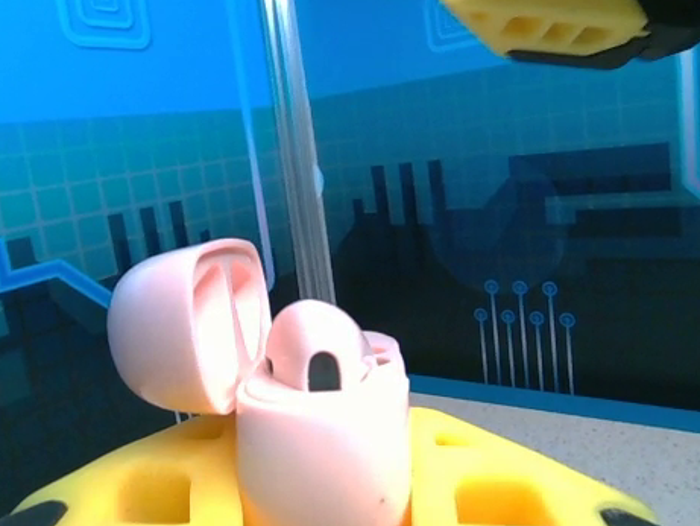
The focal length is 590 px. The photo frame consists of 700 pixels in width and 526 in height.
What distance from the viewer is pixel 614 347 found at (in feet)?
2.354

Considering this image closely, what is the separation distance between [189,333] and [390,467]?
0.085 feet

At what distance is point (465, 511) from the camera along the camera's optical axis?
0.071 m

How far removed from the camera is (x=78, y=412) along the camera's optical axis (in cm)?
60.6

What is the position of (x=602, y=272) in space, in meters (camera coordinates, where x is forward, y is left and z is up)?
(0.703, -0.294, -0.011)

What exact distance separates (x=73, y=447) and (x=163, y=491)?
0.615 metres

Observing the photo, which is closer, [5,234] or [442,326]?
[5,234]

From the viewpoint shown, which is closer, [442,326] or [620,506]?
[620,506]

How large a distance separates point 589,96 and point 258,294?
66.0 cm

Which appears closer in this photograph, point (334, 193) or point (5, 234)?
point (5, 234)

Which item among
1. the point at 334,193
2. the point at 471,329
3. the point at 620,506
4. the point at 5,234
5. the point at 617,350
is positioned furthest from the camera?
the point at 334,193

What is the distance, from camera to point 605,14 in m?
0.163

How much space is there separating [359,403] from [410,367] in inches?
32.84

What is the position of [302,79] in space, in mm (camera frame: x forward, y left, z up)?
(847, 69, 267)

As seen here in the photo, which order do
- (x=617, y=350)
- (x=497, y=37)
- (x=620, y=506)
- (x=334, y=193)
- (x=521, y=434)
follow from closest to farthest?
(x=620, y=506)
(x=497, y=37)
(x=521, y=434)
(x=617, y=350)
(x=334, y=193)

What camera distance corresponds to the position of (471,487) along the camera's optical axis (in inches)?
2.75

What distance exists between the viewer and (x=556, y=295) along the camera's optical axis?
2.422ft

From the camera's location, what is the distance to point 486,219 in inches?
29.97

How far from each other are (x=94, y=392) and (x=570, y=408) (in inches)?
21.35

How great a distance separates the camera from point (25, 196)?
1.820 feet

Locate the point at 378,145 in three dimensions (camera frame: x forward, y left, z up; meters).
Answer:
(0.816, -0.040, 0.164)

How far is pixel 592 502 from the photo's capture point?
0.065 meters

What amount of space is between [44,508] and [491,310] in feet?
2.497
